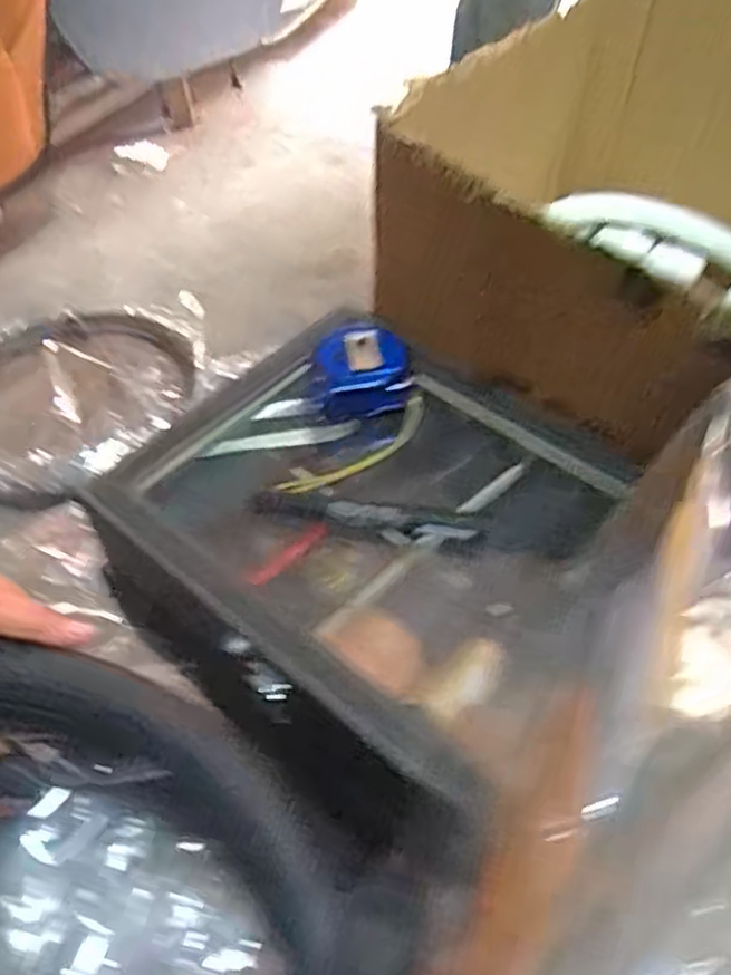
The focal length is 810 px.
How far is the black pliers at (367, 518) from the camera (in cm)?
47.3
